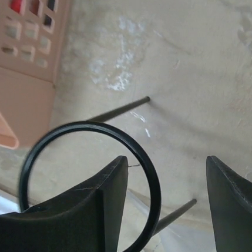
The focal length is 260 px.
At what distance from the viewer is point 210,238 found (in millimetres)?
238

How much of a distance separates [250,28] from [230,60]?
0.115 ft

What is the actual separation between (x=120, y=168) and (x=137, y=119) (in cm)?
14.1

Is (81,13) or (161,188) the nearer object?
(161,188)

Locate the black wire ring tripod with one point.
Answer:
(86, 125)

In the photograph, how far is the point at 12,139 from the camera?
291 millimetres

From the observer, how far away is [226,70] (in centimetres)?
23.5

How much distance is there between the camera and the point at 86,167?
278 millimetres

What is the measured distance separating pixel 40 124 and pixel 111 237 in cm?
19.5

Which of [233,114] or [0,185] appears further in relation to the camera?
[0,185]

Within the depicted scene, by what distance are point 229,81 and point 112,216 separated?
0.183m

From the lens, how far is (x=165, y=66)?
0.253 meters

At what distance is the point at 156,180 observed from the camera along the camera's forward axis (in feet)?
0.422

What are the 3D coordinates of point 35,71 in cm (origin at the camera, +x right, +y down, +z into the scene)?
(-8.2, -5.0, 25.4)

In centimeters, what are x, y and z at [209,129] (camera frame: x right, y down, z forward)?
(8.2, 0.3, 23.9)

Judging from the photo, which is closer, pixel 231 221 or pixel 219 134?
pixel 231 221

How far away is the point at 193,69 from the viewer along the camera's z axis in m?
0.245

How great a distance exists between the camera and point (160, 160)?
25.4 cm
